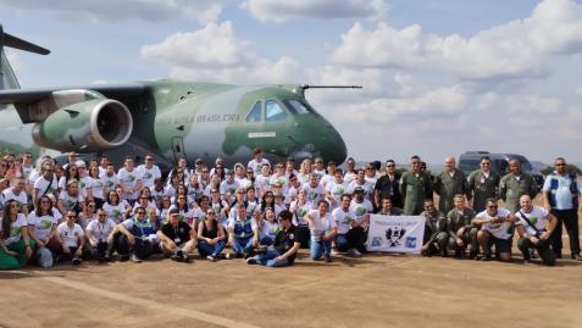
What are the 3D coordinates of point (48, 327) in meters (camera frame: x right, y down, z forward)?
(-2.30, 1.55, 5.38)

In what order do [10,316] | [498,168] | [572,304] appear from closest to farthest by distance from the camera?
[10,316] → [572,304] → [498,168]

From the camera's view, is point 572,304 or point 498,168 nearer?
point 572,304

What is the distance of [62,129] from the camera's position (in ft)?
49.4

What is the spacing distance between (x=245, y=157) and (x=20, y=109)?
26.0 ft

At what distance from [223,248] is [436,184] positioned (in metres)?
4.10

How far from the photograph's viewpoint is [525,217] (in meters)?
9.71

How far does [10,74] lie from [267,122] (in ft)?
42.4

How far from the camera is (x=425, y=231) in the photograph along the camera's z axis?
10503 mm

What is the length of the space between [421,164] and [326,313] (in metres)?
5.29

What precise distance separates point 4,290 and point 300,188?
5.77 metres

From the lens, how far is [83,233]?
931cm

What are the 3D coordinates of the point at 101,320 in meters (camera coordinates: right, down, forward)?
(-1.89, 1.56, 5.71)

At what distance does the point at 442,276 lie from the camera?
8.40m

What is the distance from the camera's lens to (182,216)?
10670 millimetres

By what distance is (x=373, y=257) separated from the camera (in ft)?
33.3

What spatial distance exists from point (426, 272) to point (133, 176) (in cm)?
641

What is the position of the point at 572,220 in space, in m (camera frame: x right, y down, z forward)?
(4.73, 0.95, 10.03)

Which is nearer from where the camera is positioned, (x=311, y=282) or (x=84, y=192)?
(x=311, y=282)

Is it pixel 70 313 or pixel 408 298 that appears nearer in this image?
pixel 70 313

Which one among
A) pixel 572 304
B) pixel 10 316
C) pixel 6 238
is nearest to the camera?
pixel 10 316

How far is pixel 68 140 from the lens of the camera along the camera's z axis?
593 inches

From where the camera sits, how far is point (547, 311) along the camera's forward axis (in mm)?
6388
